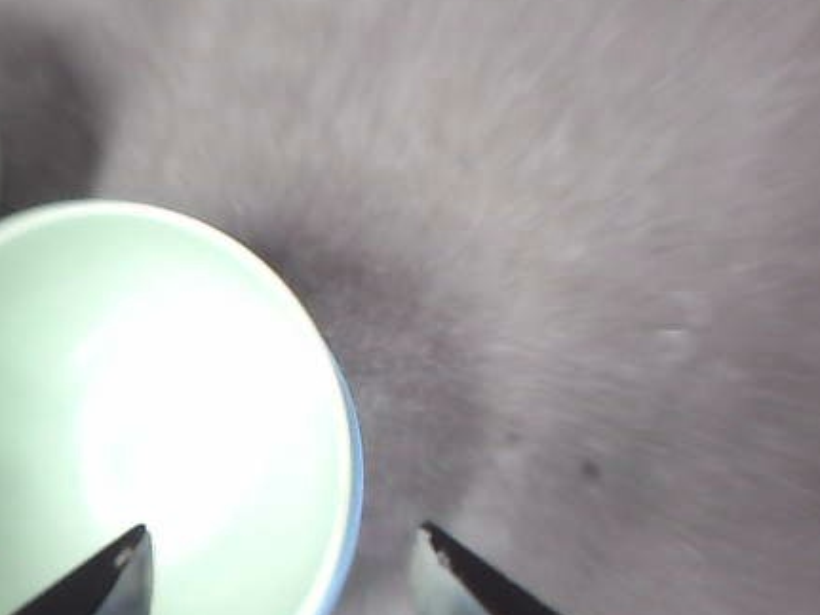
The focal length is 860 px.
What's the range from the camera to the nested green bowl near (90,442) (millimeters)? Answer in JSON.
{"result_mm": 270}
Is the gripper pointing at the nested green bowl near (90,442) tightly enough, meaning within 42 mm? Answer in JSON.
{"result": false}
